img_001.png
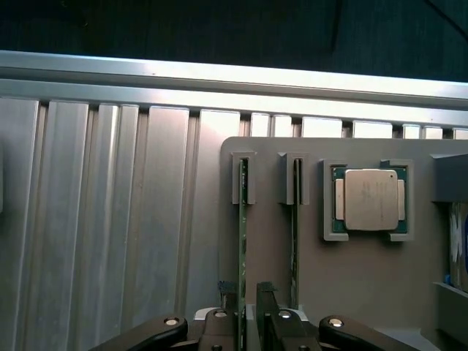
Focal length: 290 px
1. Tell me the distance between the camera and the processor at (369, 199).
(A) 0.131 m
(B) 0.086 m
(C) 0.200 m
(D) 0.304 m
(C) 0.200 m
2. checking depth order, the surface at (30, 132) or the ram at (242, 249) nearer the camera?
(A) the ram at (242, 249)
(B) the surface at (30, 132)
(A) the ram at (242, 249)
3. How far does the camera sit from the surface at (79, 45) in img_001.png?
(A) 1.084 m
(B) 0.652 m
(A) 1.084 m
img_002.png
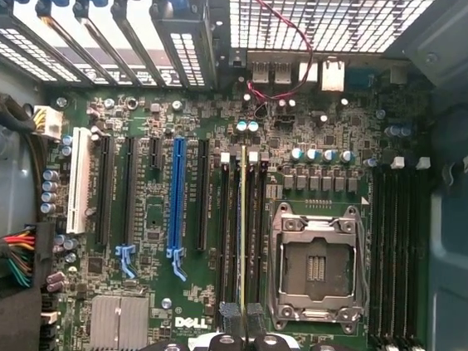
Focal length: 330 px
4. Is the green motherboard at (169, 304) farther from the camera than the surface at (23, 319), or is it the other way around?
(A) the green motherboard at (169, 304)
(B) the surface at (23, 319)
(A) the green motherboard at (169, 304)
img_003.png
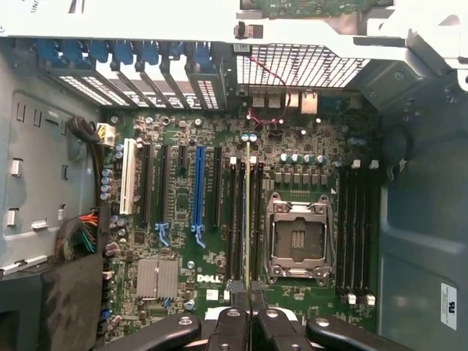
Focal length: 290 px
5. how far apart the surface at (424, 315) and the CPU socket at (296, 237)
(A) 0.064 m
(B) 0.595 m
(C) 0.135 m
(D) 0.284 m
(C) 0.135 m
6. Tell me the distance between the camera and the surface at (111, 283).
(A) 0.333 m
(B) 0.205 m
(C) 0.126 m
(A) 0.333 m
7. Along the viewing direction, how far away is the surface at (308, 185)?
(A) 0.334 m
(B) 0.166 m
(A) 0.334 m
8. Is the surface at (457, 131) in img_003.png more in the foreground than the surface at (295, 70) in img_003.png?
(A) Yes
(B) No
(A) Yes
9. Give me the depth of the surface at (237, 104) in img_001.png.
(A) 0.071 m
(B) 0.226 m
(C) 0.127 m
(B) 0.226 m
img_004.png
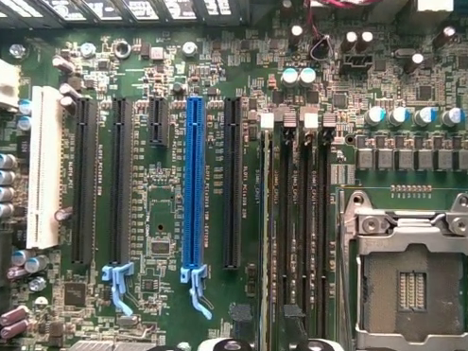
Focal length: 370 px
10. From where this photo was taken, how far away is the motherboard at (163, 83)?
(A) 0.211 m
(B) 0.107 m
(A) 0.211 m
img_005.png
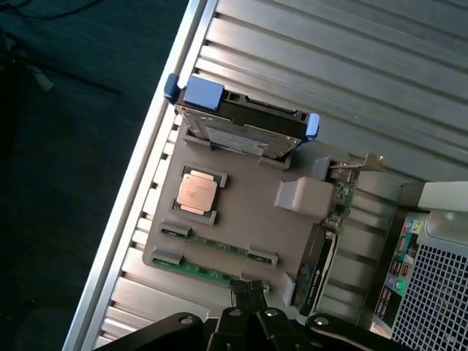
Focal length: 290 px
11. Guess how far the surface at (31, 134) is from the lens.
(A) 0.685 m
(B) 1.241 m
(B) 1.241 m
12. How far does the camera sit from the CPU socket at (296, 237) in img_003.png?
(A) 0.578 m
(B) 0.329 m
(B) 0.329 m
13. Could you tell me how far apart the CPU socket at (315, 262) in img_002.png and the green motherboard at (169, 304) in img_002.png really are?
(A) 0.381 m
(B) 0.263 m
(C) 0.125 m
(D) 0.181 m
(C) 0.125 m
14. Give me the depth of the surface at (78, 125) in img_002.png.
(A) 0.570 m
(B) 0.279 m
(B) 0.279 m
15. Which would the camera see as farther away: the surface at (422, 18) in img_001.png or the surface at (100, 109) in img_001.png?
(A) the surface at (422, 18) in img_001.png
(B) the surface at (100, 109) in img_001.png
(A) the surface at (422, 18) in img_001.png
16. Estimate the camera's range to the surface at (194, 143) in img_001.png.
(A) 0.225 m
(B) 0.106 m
(A) 0.225 m
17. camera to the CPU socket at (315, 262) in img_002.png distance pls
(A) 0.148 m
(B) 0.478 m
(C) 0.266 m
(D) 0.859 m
(C) 0.266 m
